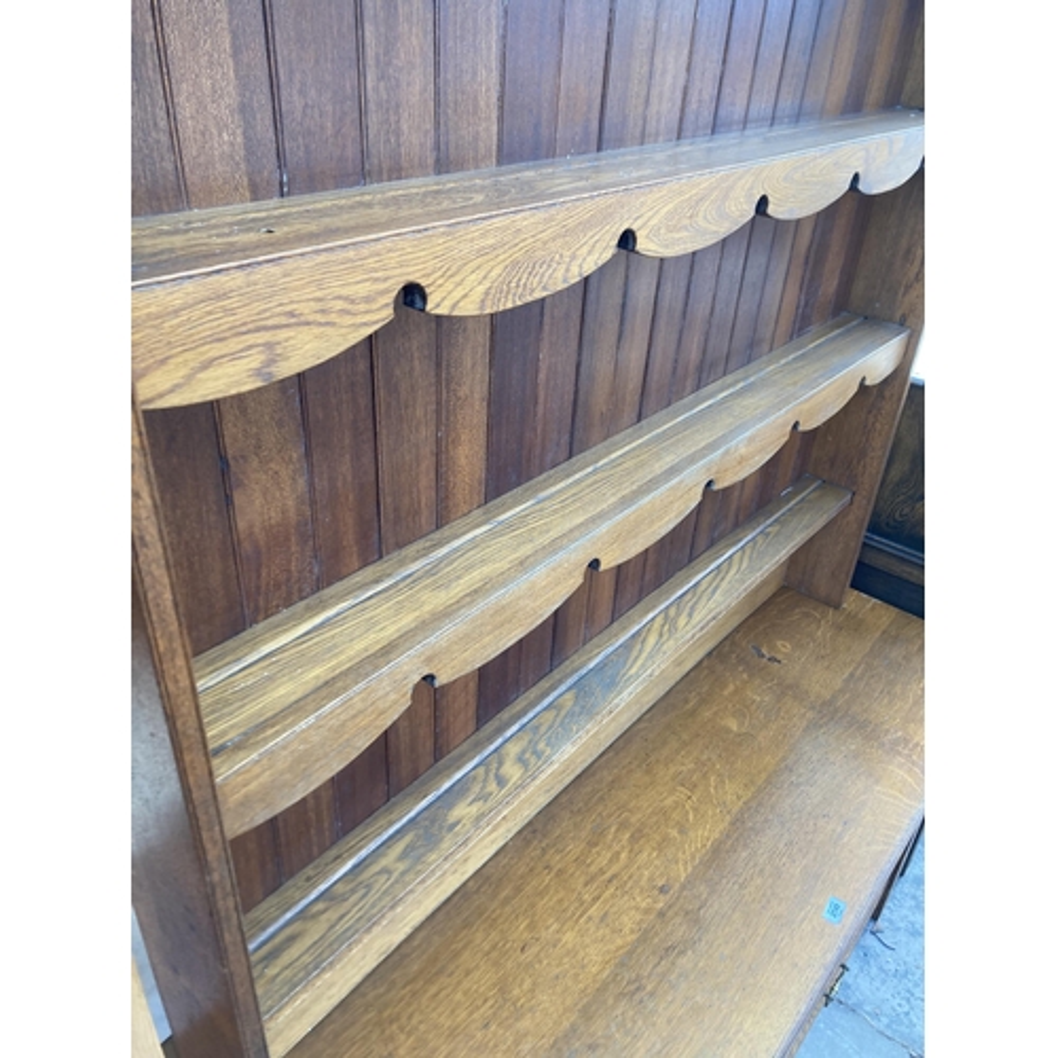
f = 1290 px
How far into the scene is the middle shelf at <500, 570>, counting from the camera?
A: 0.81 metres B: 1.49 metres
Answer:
B: 1.49 metres
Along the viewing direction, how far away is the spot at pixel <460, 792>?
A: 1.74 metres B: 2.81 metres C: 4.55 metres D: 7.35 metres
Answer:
A: 1.74 metres
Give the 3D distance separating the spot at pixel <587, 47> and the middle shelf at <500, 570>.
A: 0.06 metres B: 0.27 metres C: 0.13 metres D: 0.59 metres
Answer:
D: 0.59 metres
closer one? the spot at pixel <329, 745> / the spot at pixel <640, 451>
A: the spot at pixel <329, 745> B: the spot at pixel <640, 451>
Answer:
A: the spot at pixel <329, 745>
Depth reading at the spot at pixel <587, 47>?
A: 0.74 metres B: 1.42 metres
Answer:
B: 1.42 metres
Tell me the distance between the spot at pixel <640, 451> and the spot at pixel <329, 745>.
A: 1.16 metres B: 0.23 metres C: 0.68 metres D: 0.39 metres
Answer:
C: 0.68 metres
